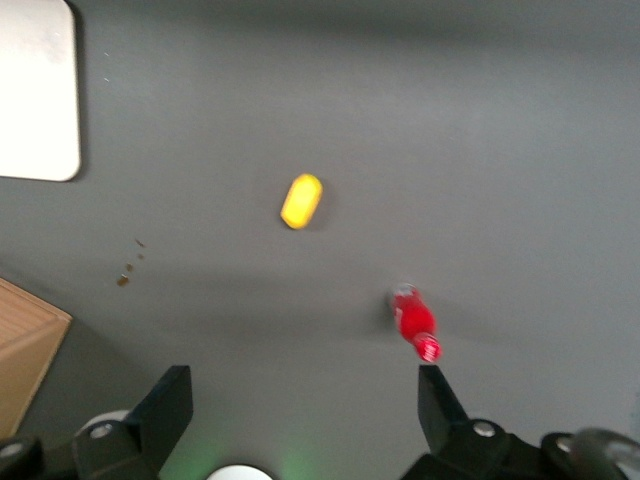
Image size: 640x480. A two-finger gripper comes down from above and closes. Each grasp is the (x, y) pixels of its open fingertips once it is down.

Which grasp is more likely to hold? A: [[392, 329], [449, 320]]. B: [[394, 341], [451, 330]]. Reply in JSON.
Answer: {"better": "B", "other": "slips"}

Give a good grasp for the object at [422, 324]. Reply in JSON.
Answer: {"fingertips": [[396, 333], [452, 341]]}

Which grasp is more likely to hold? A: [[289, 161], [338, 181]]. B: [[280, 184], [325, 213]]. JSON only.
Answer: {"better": "B", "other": "slips"}

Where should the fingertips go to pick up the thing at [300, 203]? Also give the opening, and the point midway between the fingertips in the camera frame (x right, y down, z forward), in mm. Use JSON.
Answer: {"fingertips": [[284, 192], [320, 209]], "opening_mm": 61, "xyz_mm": [-34, -59, 588]}

